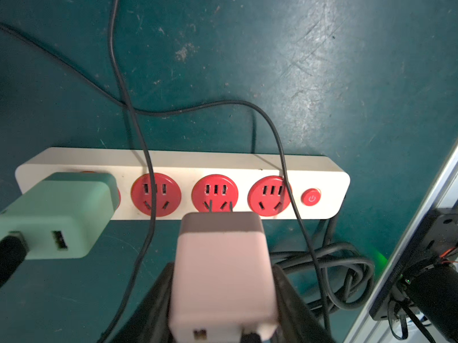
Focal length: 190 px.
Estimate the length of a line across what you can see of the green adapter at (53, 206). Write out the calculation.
Actual size ~ 4.9 cm
Endpoints: (53, 174), (55, 258)
Apparent size = sqrt((55 - 53)**2 + (258 - 174)**2) = 84 px
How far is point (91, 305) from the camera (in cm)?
23.1
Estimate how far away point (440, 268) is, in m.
0.236
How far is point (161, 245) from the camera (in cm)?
20.3
